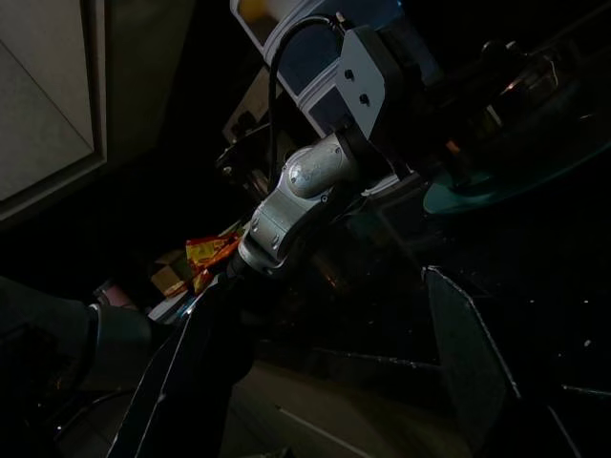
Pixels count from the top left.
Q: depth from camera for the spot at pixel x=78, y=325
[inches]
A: Looks like 12 in.
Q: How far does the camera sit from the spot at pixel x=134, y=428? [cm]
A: I'd say 6 cm.
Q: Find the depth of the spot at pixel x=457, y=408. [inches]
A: It's 3 in away.
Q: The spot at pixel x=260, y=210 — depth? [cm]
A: It's roughly 33 cm from the lens.
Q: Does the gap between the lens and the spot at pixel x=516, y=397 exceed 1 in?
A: yep
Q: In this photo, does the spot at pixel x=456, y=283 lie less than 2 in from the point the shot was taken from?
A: nope
